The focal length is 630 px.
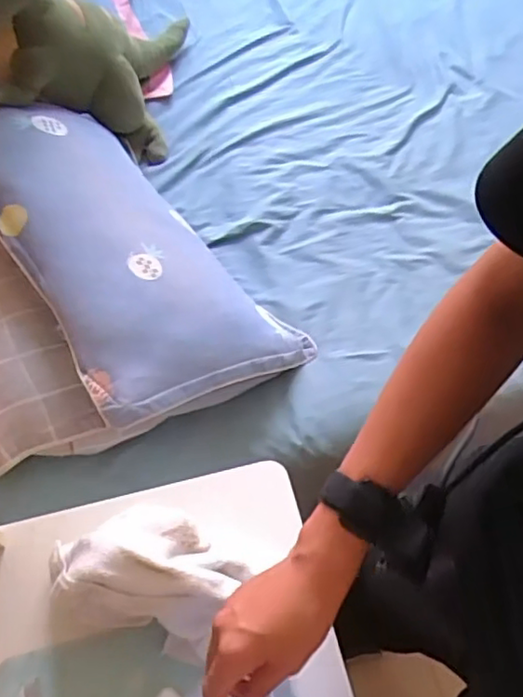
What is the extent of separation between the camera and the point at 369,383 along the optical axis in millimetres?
1054

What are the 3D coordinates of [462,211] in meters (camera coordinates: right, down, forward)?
(0.396, -0.269, 1.277)

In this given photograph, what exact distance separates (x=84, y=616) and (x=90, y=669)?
5.4cm

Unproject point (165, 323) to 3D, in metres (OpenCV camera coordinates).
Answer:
(-0.139, -0.036, 0.902)

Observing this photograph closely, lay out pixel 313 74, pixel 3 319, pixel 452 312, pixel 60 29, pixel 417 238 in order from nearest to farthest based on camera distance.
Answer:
pixel 452 312 < pixel 3 319 < pixel 60 29 < pixel 417 238 < pixel 313 74

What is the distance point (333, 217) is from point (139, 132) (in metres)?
0.47

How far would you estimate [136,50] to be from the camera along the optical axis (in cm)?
142.1

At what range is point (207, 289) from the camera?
100.8 cm

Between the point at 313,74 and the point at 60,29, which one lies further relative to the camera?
the point at 313,74

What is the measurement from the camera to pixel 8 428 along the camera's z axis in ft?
2.78

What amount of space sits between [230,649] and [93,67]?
1.11 metres

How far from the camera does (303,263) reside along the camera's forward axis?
1.19 metres

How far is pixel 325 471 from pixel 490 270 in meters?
0.65

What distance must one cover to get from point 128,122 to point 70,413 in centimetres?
73.2

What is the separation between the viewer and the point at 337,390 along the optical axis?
1050 mm

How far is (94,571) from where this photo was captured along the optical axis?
542 millimetres

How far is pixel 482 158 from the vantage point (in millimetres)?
1393

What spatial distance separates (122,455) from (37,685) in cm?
38.4

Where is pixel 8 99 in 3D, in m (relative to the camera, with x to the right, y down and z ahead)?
(-0.436, -0.430, 1.078)

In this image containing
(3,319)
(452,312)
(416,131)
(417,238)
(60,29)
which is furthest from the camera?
(416,131)

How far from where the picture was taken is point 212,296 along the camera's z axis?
1.00 metres

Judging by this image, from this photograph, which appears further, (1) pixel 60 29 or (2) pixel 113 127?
(2) pixel 113 127

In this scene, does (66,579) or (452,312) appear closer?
(452,312)
